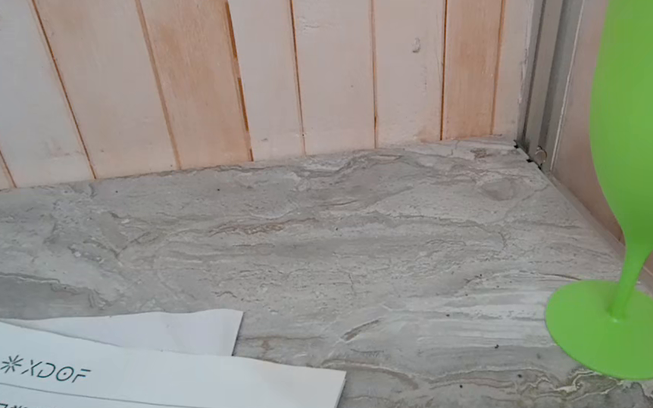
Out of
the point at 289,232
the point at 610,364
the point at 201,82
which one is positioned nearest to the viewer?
the point at 610,364

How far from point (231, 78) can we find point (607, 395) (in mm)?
378

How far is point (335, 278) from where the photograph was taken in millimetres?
321

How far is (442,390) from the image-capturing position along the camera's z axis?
240 millimetres

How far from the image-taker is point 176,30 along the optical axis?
454mm

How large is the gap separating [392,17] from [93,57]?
24.5 cm

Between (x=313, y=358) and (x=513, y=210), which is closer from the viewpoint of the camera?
(x=313, y=358)

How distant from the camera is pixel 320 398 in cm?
24.3

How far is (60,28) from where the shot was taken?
44.7cm

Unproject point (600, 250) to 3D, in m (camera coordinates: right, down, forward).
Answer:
(0.186, 0.030, 0.320)

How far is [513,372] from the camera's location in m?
0.244

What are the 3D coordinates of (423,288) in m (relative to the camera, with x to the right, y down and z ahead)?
(0.060, 0.049, 0.306)

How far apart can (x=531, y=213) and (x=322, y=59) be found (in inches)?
8.86

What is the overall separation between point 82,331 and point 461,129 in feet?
1.210

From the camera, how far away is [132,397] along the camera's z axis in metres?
0.258

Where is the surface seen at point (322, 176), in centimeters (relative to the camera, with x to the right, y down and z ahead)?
(-0.1, -1.9, 43.4)

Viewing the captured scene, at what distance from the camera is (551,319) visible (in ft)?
0.884

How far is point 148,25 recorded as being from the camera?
1.481 feet

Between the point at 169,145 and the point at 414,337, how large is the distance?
307 mm

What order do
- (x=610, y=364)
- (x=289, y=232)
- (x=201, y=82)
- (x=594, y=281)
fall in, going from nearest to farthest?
(x=610, y=364)
(x=594, y=281)
(x=289, y=232)
(x=201, y=82)

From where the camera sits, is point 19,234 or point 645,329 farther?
point 19,234

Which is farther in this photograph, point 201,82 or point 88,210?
point 201,82

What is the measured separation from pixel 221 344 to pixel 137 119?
0.852 feet
